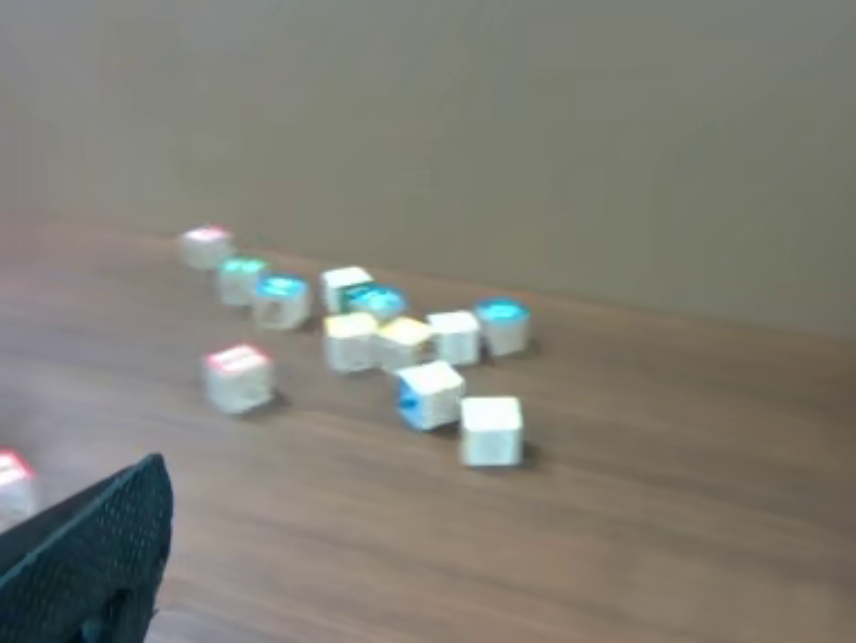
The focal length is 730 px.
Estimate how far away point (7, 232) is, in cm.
71.4
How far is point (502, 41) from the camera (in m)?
0.60
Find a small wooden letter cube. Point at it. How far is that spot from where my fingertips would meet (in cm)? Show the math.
Where the fingertips would meet: at (521, 504), depth ≈ 9.5 cm
Small wooden letter cube: at (239, 369), depth ≈ 45.5 cm
Ahead = object depth - fingertip depth = 45.5 - 9.5 = 36.0 cm
Right of the fingertips ≈ -17.7 cm
Down from the fingertips ≈ 4.8 cm
Total distance = sqrt(ahead^2 + right^2 + down^2) = sqrt(36.0^2 + (-17.7)^2 + 4.8^2) = 40.4 cm
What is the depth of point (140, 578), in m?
0.09
